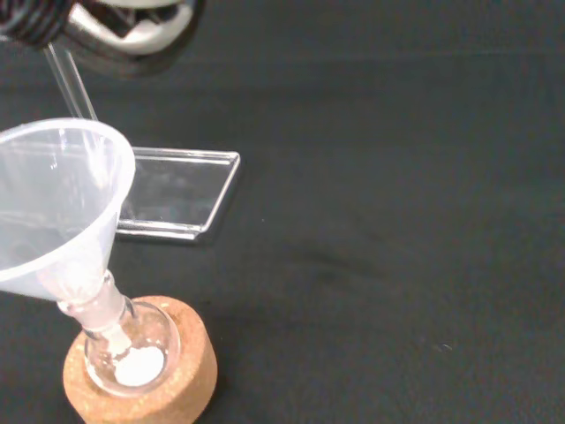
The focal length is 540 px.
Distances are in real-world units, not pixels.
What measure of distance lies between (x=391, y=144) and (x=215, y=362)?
0.245 m

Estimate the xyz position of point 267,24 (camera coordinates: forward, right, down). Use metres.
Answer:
(0.673, -0.022, -0.235)

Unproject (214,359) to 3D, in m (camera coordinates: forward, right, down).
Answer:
(0.312, -0.041, 0.085)

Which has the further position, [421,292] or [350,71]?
[350,71]

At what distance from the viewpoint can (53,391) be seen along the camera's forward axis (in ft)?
1.051

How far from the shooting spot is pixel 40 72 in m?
0.645

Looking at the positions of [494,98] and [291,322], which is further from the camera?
[494,98]

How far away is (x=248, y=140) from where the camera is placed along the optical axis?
0.491 meters

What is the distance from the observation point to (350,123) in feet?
1.616

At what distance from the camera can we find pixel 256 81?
0.570 m

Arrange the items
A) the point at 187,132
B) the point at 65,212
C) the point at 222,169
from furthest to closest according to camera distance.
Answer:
the point at 187,132 > the point at 222,169 > the point at 65,212

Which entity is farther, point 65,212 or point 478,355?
point 478,355

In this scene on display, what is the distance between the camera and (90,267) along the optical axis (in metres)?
0.221

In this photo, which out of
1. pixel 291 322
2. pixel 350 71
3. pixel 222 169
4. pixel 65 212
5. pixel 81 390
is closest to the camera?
pixel 65 212

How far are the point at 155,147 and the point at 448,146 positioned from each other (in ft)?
0.854

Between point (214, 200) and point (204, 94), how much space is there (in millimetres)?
178

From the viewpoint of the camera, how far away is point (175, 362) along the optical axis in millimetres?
286

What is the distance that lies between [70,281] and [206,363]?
0.338 feet

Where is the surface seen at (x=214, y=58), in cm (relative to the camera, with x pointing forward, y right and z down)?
(62.0, -8.0, -17.7)

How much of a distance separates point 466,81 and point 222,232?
0.287 m

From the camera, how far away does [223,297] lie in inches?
14.10

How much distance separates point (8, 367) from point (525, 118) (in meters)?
0.436

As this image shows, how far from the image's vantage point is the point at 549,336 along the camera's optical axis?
0.310 m
